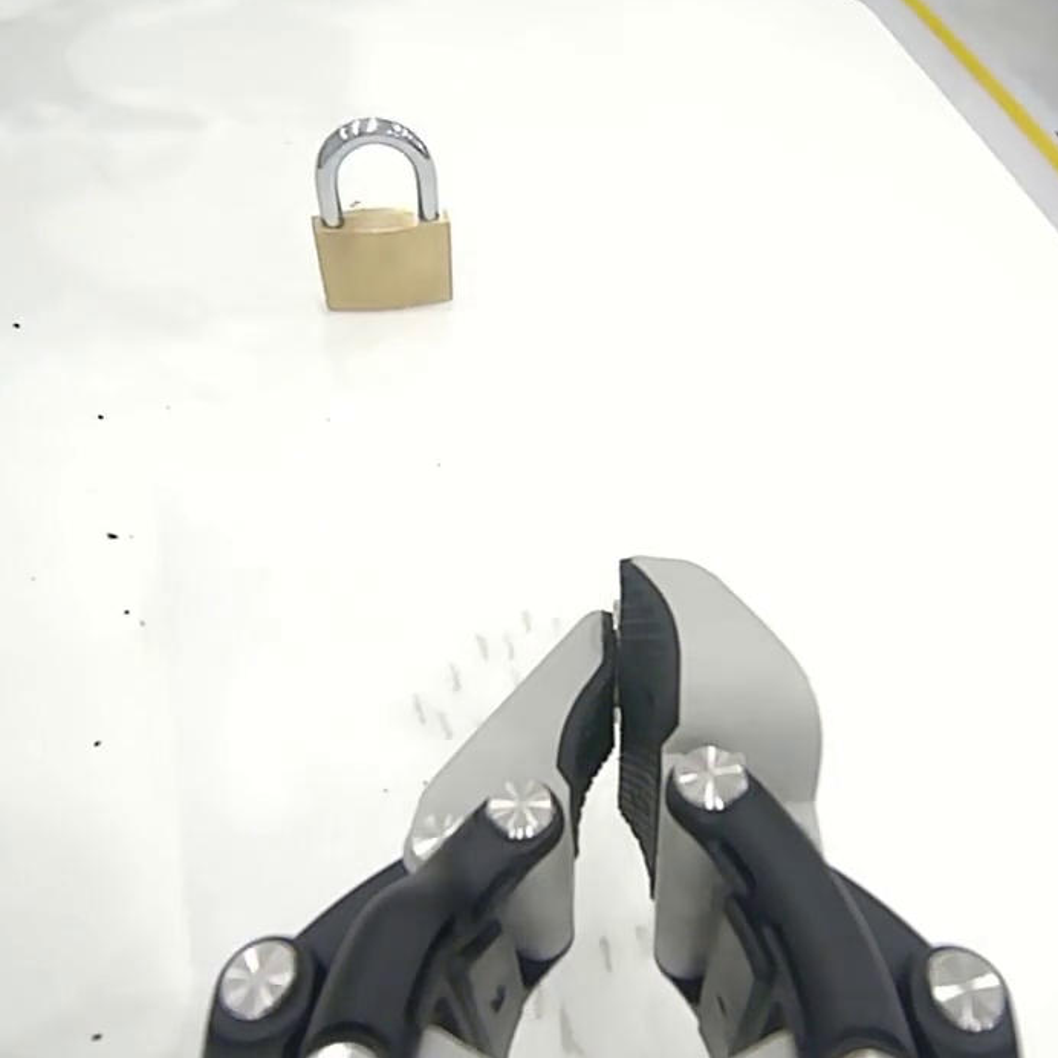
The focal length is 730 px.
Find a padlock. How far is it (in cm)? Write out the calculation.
Position in the image: (373, 257)
Opposite edges: (366, 118), (392, 307)
Size in the image = sqrt((392 - 366)^2 + (307 - 118)^2) = 191 px
Physical size: about 6.0 cm
Depth = focal length * physical size / size in the image = 730 * 6.0 / 191 = 22.9 cm
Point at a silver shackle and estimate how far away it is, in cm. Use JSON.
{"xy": [373, 129], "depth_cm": 21.0}
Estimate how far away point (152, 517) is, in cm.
20.8
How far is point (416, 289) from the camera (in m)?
0.257
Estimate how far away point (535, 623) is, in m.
0.206
